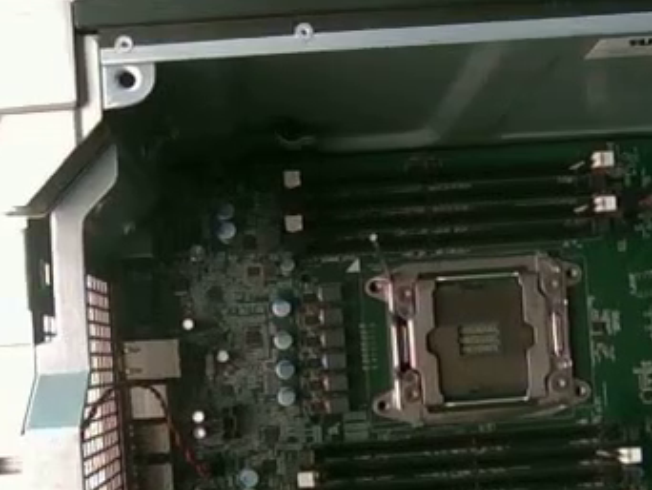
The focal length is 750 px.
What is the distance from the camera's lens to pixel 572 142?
367 mm

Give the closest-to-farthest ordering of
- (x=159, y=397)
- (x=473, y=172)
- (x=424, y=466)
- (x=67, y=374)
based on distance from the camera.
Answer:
1. (x=67, y=374)
2. (x=159, y=397)
3. (x=424, y=466)
4. (x=473, y=172)

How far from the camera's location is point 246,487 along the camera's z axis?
1.109ft

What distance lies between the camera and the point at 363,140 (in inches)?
14.08

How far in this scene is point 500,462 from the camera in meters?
0.344

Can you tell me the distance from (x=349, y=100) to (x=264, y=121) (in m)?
0.037

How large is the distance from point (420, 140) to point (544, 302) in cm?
9.5

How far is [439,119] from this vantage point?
13.15 inches

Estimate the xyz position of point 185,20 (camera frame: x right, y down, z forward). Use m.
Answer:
(-0.039, -0.061, 0.214)

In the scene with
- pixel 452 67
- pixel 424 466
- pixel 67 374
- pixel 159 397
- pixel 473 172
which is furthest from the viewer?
pixel 473 172

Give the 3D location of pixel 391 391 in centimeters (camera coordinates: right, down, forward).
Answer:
(3.1, 6.9, 34.7)

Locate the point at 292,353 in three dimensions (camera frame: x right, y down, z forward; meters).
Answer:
(-0.016, 0.051, 0.348)

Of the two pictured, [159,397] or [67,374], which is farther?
[159,397]

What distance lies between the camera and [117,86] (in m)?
0.213

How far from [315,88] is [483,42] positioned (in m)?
0.075

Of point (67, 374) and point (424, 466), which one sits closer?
point (67, 374)

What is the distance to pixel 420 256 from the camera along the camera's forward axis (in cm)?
35.8

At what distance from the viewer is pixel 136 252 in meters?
0.328

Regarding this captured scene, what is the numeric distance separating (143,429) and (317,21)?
19.4 centimetres

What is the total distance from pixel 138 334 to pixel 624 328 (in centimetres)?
22.7

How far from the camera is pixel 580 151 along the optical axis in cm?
36.7

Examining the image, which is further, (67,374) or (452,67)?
(452,67)

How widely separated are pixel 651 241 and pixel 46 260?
0.279 meters
